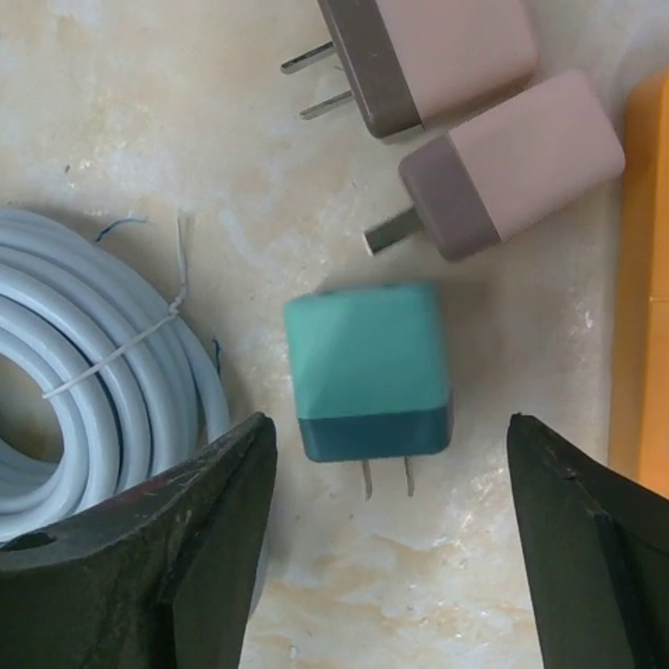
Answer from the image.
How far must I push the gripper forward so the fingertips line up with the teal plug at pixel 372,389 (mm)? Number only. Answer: 10
